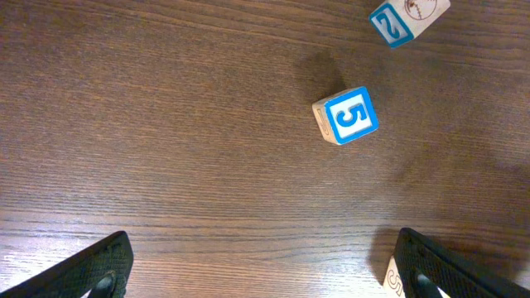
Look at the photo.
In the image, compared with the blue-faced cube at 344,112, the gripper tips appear lower.
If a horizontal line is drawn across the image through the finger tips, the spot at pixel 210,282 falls below it.
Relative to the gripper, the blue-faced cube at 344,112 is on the right.
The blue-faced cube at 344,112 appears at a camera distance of 174mm.
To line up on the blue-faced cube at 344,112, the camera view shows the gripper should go up.
